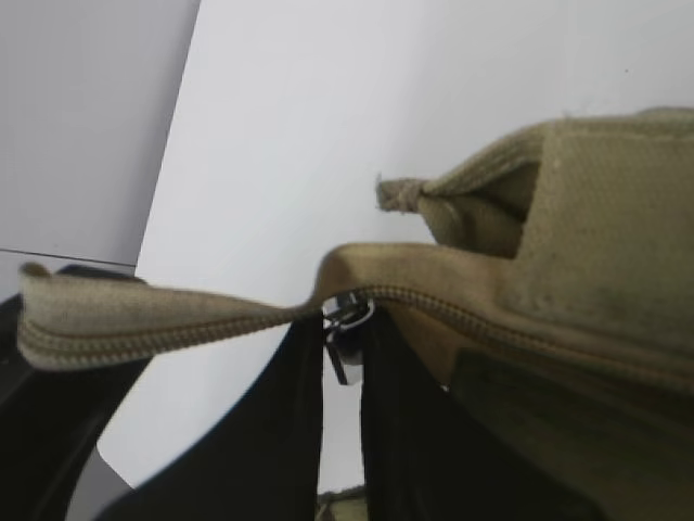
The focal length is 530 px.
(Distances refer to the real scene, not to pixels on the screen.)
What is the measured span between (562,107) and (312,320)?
0.219m

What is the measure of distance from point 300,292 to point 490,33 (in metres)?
0.208

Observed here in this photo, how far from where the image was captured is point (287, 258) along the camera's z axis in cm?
39.2

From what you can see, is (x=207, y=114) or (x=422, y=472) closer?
(x=422, y=472)

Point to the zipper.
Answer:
(488, 317)

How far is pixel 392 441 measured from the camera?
7.4 centimetres

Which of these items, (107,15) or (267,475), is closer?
(267,475)

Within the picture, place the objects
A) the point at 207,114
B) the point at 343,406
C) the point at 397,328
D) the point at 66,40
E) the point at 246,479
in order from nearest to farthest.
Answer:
the point at 246,479 → the point at 397,328 → the point at 343,406 → the point at 207,114 → the point at 66,40

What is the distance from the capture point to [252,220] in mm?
422

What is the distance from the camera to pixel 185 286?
0.469 m

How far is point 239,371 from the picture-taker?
0.415 meters

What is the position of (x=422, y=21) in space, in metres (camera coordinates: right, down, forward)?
(0.046, -0.138, 0.338)

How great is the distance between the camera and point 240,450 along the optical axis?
0.227ft

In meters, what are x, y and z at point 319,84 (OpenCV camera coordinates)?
(-0.022, -0.114, 0.389)

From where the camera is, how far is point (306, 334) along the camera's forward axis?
104mm

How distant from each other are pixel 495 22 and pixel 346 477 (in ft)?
0.950

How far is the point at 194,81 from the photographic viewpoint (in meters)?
0.493

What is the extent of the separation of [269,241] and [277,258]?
0.053ft
